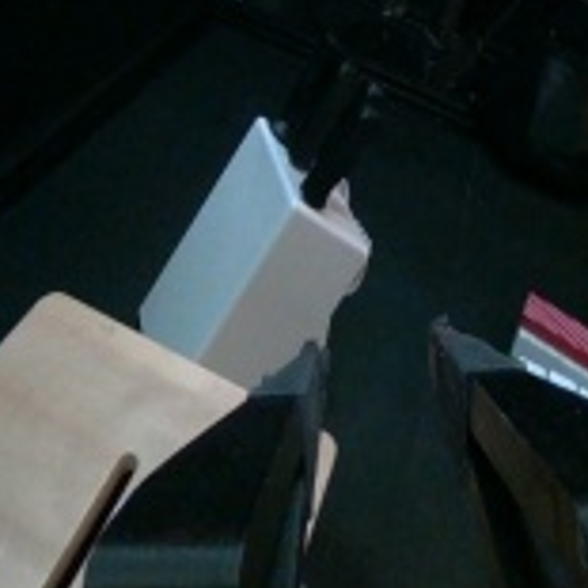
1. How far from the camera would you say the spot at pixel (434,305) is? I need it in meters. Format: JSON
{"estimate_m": 0.483}
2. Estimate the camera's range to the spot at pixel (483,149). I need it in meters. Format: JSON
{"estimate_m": 0.642}
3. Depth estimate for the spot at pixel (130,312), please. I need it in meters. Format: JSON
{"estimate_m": 0.443}
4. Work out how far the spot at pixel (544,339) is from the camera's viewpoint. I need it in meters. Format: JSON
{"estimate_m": 0.449}
